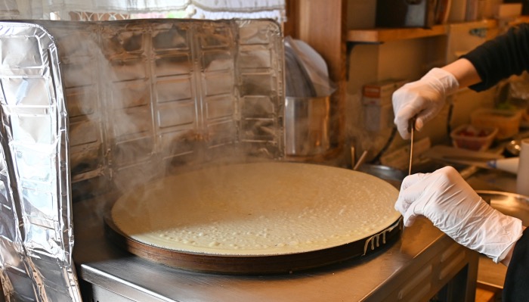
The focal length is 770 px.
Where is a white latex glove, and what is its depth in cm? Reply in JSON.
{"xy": [459, 212], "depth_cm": 105.0}
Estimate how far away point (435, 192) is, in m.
1.05
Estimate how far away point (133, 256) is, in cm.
104.5
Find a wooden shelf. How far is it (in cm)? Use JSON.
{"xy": [404, 32], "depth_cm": 161.7}
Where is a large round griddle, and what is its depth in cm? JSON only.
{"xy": [259, 214], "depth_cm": 110.8}
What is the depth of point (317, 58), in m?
1.55
